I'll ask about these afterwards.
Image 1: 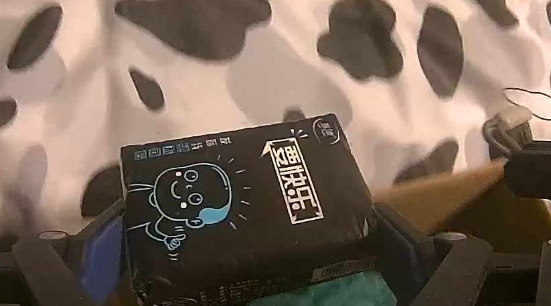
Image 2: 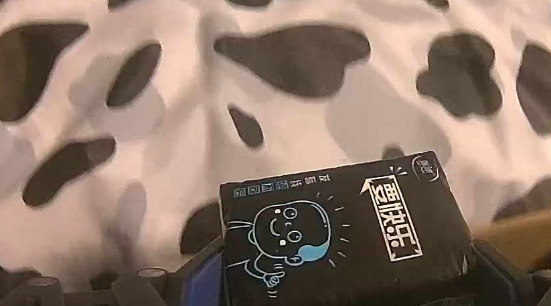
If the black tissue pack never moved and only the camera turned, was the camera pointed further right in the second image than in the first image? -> no
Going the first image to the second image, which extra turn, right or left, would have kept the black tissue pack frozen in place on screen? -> right
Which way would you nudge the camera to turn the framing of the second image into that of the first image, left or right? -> right
